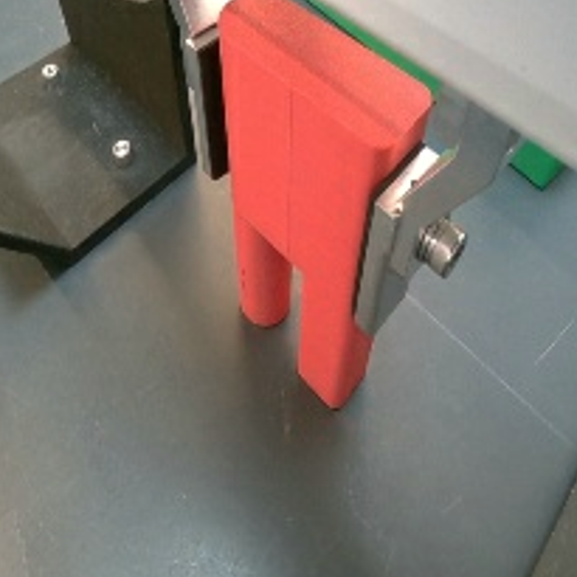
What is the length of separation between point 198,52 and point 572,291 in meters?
0.189

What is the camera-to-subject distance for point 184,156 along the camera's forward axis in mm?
237

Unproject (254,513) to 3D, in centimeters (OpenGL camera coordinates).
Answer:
(-1.3, -6.3, -16.1)

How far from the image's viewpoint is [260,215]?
15.4 centimetres

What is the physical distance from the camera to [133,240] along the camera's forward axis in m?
0.219

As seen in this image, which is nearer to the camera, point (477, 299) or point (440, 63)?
point (440, 63)

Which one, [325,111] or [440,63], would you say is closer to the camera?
[440,63]

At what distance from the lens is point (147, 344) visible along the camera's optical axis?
192 millimetres

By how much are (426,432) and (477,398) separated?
26 millimetres

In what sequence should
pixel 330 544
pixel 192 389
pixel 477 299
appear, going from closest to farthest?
pixel 330 544 → pixel 192 389 → pixel 477 299

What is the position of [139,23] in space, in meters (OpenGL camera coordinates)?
(-0.071, 0.095, -0.209)

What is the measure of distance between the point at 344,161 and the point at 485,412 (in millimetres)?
116

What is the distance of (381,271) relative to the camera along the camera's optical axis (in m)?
0.122

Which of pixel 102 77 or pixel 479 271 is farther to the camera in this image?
pixel 102 77

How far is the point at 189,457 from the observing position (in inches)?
6.69

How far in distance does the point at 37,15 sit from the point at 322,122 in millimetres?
296

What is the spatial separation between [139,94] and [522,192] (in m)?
0.215

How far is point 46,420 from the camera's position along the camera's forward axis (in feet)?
0.571

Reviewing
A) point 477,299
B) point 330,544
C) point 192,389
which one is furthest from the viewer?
point 477,299

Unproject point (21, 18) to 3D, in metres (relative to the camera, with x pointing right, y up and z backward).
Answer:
(-0.190, 0.144, -0.309)

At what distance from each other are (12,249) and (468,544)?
202mm

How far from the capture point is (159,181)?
0.230m

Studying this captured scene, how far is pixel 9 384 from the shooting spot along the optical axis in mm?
181
